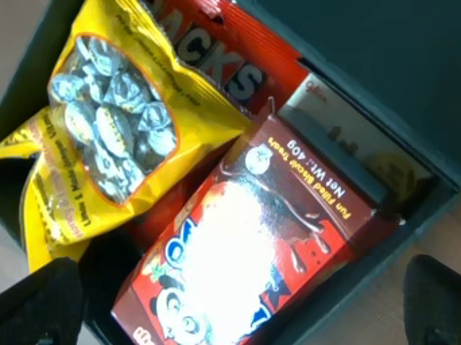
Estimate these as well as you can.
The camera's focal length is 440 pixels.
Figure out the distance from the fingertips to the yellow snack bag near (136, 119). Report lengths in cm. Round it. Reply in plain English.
The yellow snack bag near (136, 119) is located 14 cm from the end effector's fingertips.
